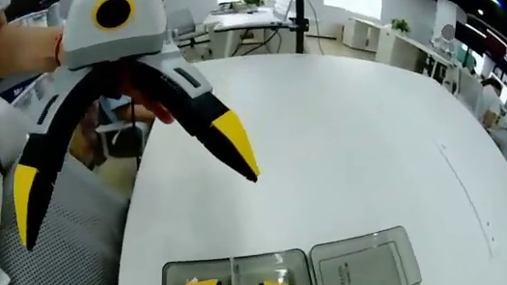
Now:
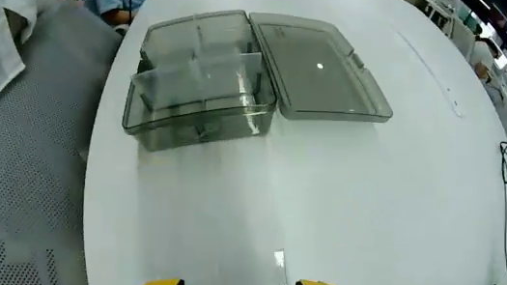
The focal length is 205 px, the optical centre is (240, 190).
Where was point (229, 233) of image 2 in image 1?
out of view
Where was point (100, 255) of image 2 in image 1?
out of view
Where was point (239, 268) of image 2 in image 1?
out of view
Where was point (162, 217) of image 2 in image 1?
out of view
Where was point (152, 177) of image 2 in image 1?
out of view
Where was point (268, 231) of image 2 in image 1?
out of view
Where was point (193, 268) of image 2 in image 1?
out of view
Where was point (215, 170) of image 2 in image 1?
out of view
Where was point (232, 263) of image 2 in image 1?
out of view
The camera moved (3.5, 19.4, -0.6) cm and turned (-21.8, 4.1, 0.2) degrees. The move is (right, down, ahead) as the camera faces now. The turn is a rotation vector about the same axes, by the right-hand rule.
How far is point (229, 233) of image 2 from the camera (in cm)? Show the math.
Same point in image 1: out of view, so can't triangulate
Depth ≈ 15.4 cm
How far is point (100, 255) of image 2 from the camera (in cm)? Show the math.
Same point in image 1: out of view, so can't triangulate
Depth ≈ 15.0 cm
